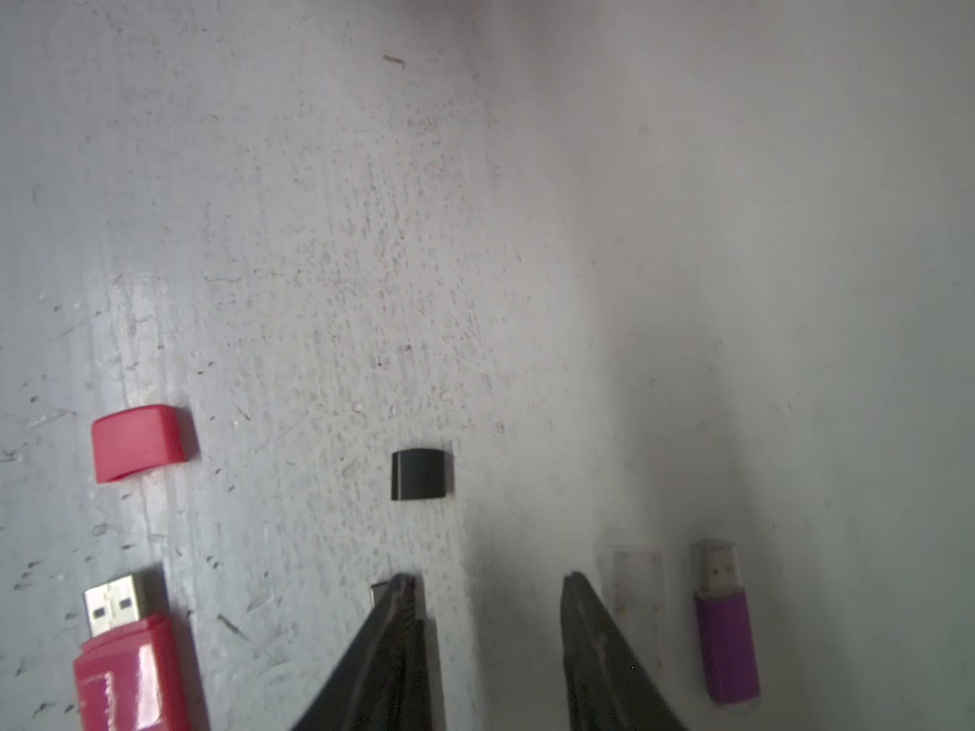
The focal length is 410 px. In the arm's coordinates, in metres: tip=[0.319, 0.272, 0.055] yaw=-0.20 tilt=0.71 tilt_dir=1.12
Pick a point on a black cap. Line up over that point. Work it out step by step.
Black cap: at (416, 470)
Going straight down, the gripper lands at: (463, 557)
Gap right in the picture ≈ -0.017 m
Gap up in the picture ≈ 0.026 m
Picture right, in the arm's axes = (cos(yaw), sin(yaw)) = (cos(-0.20), sin(-0.20)) = (0.980, -0.199)
Picture up, in the arm's axes = (-sin(yaw), cos(yaw)) = (0.199, 0.980)
Move = gap right * picture right + gap up * picture up = -0.017 * (0.980, -0.199) + 0.026 * (0.199, 0.980) = (-0.011, 0.029) m
Goal = tip + move = (0.319, 0.272) + (-0.011, 0.029) = (0.308, 0.301) m
Length of the move = sqrt((-0.011)^2 + 0.029^2) = 0.031 m
Lined up before the move (within 0.02 m)? 0.031 >= 0.02, so no
